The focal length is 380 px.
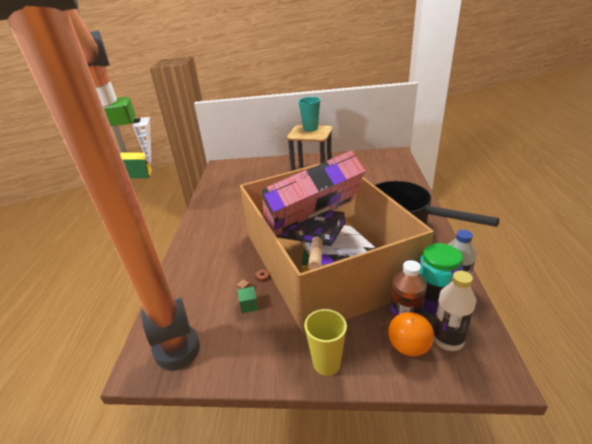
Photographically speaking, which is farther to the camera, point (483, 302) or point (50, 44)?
point (483, 302)

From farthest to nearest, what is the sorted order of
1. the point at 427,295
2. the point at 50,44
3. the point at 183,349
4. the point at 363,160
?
the point at 363,160 → the point at 427,295 → the point at 183,349 → the point at 50,44

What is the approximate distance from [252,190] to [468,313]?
1.955ft

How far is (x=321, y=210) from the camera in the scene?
0.948 m

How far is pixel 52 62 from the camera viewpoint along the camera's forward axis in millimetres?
371

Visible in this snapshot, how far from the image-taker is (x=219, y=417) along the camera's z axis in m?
1.341

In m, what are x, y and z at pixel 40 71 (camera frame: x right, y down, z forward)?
(-0.265, -0.156, 0.375)

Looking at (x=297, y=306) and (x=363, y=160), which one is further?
(x=363, y=160)

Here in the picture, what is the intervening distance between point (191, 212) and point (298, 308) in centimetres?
61.6

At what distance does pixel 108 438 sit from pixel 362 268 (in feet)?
3.779

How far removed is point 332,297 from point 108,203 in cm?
47.5

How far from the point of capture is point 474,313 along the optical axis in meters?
0.846

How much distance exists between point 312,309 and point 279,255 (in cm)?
13.0

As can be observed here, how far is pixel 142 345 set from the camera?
815mm

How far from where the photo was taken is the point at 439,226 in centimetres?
110.4

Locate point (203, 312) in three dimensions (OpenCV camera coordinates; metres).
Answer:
(-0.217, 0.213, 0.886)

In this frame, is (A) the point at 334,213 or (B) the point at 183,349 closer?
(B) the point at 183,349

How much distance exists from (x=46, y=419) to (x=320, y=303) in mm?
1269

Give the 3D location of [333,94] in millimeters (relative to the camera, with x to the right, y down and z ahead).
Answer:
(136, -468, 1426)

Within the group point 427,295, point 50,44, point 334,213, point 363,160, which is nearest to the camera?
point 50,44

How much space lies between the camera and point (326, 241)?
35.48 inches

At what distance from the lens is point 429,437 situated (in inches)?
49.99

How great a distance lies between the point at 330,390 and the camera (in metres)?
0.712
